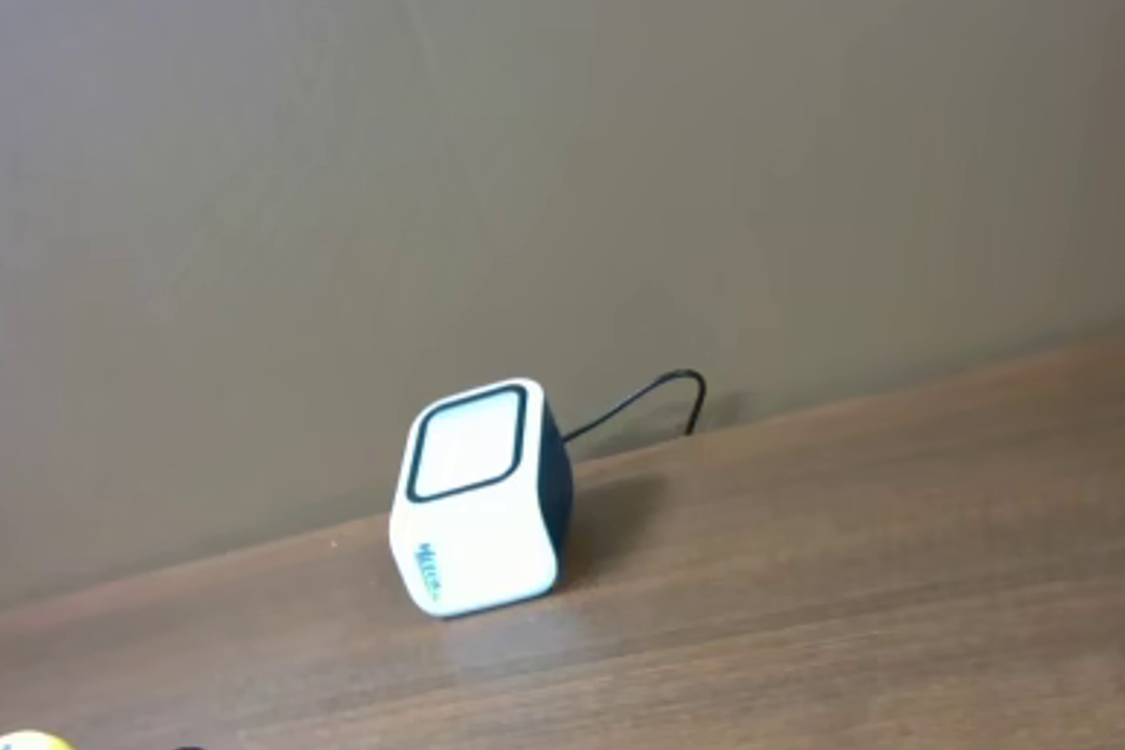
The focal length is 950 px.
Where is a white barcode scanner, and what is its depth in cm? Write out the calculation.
Position in the image: (489, 484)
Opposite edges: (390, 521), (571, 475)
Apparent size = √((571 - 390)² + (521 - 475)²) = 187 px
Actual size ≈ 10.4 cm
Depth = focal length · actual size / apparent size = 950 · 10.4 / 187 = 52.8 cm
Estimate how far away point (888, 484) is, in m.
0.510
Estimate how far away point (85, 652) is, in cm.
65.0
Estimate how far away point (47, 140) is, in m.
0.611
